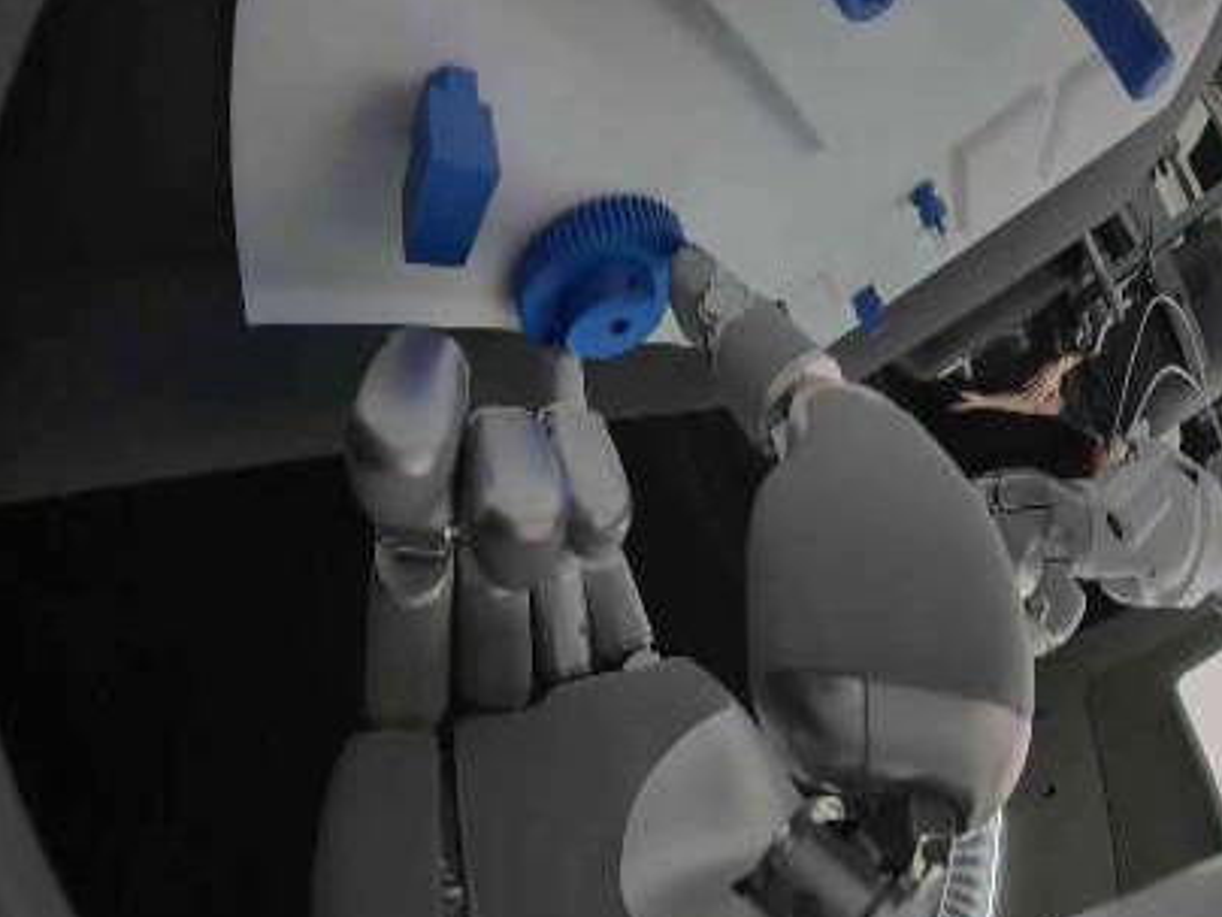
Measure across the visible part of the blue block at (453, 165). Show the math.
Physical size ≈ 3.2 cm
Edge pixels: (441, 265), (465, 70)
Apparent size = √((465 − 441)² + (265 − 70)²) = 196 px
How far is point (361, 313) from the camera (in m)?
0.104
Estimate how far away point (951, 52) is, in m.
0.090
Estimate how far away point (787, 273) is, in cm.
20.0
